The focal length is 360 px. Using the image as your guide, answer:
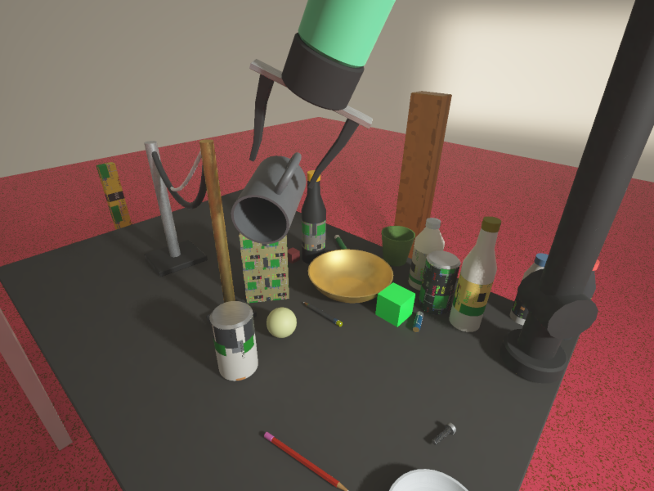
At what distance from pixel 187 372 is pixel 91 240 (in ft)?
1.979

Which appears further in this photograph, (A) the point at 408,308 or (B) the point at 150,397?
(A) the point at 408,308

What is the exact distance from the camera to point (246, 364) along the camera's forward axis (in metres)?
0.588

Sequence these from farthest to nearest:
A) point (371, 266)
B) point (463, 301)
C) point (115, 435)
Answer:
point (371, 266) > point (463, 301) > point (115, 435)

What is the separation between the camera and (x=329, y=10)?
0.293 metres

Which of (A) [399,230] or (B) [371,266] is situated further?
(A) [399,230]

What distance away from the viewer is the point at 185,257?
2.965 feet

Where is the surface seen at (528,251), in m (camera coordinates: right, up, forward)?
(1.404, -0.043, 2.517)

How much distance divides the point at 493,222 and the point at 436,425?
340mm

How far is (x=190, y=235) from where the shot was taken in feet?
3.393

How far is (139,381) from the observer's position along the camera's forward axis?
1.960ft

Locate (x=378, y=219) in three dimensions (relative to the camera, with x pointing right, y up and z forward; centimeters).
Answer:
(41.1, 20.7, 291.0)

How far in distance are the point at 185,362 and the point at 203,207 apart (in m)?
0.678

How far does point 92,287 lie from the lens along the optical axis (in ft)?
2.670

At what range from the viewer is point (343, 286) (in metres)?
0.829

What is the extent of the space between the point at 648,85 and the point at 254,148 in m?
0.440

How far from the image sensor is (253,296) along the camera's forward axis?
77.1 centimetres
